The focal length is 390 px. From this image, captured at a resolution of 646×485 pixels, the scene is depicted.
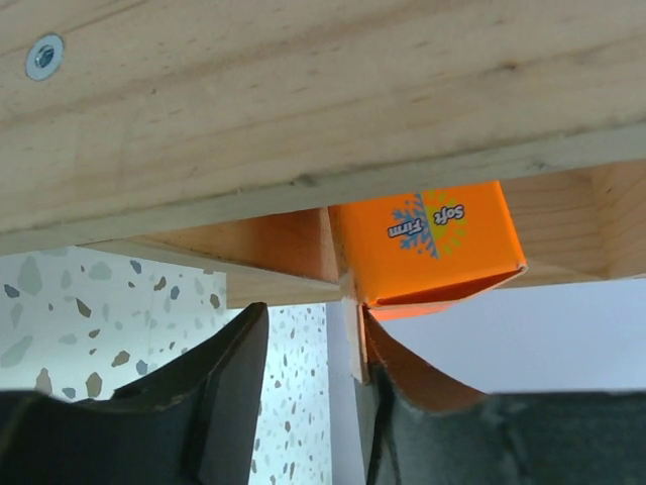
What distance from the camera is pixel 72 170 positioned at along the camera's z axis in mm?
69

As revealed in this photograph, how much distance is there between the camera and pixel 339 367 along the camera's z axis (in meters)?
0.833

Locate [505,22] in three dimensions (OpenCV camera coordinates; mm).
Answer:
(23, -29, 51)

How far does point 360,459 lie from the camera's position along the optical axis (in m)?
0.793

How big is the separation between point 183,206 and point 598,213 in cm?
42.0

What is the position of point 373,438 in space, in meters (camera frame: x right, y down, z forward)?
(0.009, 0.041, 0.083)

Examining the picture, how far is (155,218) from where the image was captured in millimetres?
67

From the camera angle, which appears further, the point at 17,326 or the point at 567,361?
the point at 567,361

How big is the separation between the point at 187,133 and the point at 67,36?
0.039 meters

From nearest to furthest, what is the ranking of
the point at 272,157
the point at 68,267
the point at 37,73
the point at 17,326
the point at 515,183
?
the point at 272,157 < the point at 37,73 < the point at 17,326 < the point at 68,267 < the point at 515,183

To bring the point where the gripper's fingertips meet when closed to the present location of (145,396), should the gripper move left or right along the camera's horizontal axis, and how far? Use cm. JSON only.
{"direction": "left", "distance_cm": 2.4}

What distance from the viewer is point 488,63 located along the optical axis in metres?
0.050

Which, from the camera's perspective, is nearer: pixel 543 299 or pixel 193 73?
pixel 193 73

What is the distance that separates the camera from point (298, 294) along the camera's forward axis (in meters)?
0.463

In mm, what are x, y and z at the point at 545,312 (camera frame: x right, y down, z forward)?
(409, 127, 739)

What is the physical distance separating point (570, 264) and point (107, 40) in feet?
1.360

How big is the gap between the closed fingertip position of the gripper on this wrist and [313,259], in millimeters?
49

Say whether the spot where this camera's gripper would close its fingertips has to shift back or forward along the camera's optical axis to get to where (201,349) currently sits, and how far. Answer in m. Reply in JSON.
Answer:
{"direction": "back", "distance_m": 0.050}

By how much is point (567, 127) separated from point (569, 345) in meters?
0.810

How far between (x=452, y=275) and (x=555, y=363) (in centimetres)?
72.5

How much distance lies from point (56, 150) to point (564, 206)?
425mm

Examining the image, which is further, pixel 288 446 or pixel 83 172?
pixel 288 446

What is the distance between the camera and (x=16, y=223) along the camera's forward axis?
0.071m

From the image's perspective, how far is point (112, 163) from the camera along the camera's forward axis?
66mm

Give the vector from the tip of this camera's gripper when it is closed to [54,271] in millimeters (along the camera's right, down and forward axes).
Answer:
(-193, -6, 136)

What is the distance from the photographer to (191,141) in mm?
62

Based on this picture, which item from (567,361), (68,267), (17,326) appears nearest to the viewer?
(17,326)
